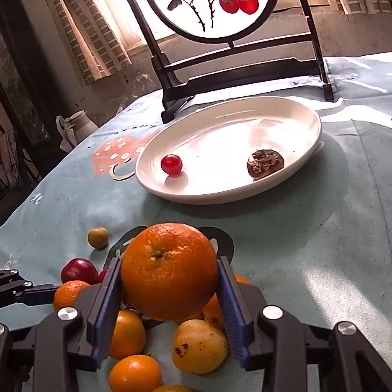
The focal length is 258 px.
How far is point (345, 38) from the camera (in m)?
0.710
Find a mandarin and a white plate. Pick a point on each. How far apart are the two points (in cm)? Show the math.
Mandarin: pixel (168, 271), depth ≈ 9.8 cm
White plate: pixel (222, 152), depth ≈ 34.6 cm
Gap in the image plane ≈ 11.6 cm
Depth gap = 34.6 - 9.8 = 24.8 cm
Straight-line distance = √(gap in the image plane² + depth gap²) = √(11.6² + 24.8²) = 27.4 cm
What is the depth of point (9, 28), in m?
1.113
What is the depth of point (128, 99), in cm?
124.3
